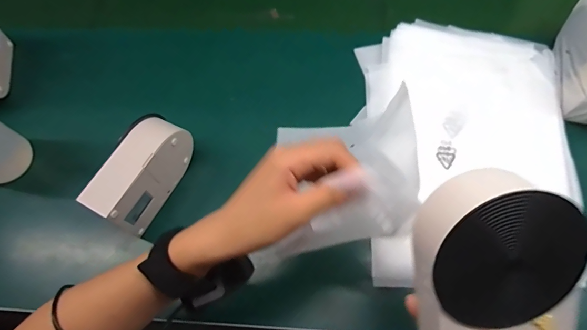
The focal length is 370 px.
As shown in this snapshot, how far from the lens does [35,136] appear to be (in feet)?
1.769

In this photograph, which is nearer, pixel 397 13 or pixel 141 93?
pixel 141 93

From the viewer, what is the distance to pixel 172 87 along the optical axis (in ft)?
1.814

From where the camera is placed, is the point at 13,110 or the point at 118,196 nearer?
the point at 118,196

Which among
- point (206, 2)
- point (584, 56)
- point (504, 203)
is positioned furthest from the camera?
point (206, 2)

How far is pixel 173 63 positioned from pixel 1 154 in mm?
250

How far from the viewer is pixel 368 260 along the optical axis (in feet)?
1.450

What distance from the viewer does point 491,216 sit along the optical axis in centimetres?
21.9

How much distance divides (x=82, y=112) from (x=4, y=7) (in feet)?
1.606

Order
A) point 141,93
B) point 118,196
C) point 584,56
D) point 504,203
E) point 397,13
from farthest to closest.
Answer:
point 397,13, point 141,93, point 584,56, point 118,196, point 504,203

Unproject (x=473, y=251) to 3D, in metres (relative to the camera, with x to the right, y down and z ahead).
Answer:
(0.110, 0.053, 0.228)

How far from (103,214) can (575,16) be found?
24.99 inches

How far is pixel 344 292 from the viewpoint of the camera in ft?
1.477

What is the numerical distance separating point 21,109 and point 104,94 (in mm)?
130

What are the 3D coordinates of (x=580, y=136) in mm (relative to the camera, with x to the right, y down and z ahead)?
(397, -39, 514)

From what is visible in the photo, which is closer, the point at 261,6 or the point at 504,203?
the point at 504,203

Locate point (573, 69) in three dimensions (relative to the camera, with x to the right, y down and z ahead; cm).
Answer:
(36.5, -12.5, 48.6)

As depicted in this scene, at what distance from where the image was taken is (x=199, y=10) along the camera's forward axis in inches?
27.77

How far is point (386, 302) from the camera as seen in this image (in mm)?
430

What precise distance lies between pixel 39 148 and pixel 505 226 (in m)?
0.582

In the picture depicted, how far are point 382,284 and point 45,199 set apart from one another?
470 mm

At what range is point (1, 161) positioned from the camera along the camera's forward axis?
0.478m

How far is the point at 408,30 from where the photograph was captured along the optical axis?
0.558 m
